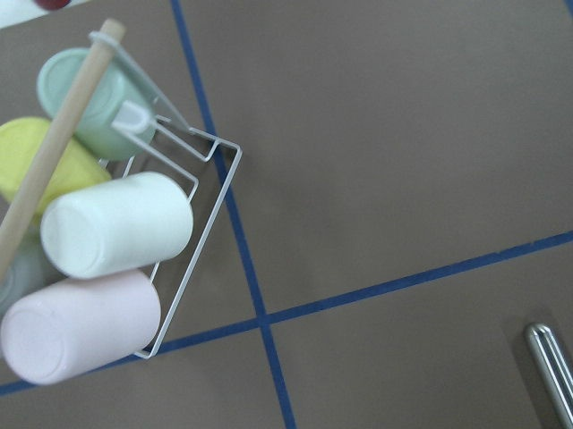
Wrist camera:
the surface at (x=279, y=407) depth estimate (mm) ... 382
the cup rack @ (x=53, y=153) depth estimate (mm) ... 216
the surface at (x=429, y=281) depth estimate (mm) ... 383
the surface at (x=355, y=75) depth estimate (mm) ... 399
